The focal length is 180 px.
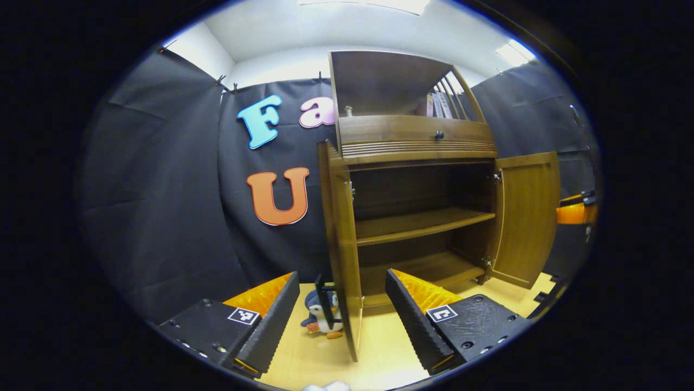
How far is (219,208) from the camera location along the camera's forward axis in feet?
2.18

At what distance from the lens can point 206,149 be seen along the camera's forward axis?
59.8 cm

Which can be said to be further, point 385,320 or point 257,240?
point 257,240

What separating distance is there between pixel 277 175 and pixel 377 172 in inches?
18.18

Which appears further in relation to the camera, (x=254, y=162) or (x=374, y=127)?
(x=254, y=162)

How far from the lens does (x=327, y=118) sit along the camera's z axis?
0.80m

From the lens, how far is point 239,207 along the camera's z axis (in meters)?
0.74

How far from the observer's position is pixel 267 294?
0.316 feet

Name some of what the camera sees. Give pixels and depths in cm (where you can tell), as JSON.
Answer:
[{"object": "small penguin toy", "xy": [321, 319], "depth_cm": 36.2}, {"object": "small dark knob", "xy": [438, 134], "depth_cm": 39.0}, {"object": "cabinet", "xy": [415, 144], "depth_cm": 40.5}, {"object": "pale wooden floor", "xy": [380, 353]}]

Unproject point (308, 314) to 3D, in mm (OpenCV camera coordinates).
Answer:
(-135, 487, 497)

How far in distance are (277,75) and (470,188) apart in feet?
4.20

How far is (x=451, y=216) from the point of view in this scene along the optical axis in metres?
0.53

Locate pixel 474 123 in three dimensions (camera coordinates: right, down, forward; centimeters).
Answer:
(44.0, -28.6, 41.2)

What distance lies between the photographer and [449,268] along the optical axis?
23.01 inches

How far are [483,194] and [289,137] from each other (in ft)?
2.96

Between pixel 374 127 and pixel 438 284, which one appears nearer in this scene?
pixel 374 127

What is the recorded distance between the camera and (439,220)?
1.670 ft

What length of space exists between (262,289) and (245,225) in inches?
30.49
